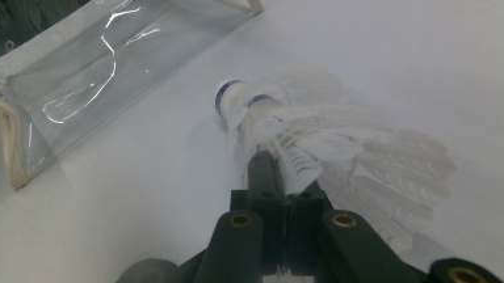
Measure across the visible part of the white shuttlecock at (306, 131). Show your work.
Actual span ≈ 12.2 cm
Edge pixels: (222, 83), (435, 205)
Span in the image = √((435 - 222)² + (205 - 83)²) = 245 px
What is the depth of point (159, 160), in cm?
18.6
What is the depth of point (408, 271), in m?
0.053
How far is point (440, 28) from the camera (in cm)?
17.3
